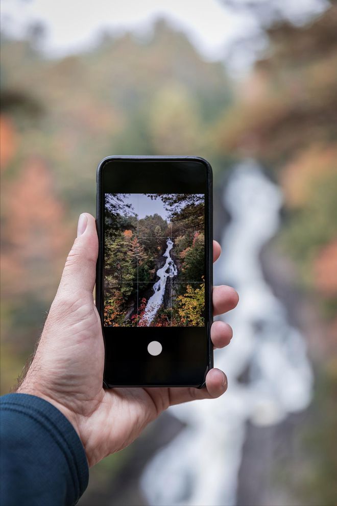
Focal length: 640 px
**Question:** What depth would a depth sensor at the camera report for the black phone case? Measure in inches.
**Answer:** 16.1

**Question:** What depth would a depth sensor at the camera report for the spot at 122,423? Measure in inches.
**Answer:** 15.6

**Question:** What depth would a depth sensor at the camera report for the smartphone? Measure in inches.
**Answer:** 16.0

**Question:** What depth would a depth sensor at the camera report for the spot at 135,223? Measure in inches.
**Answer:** 16.0

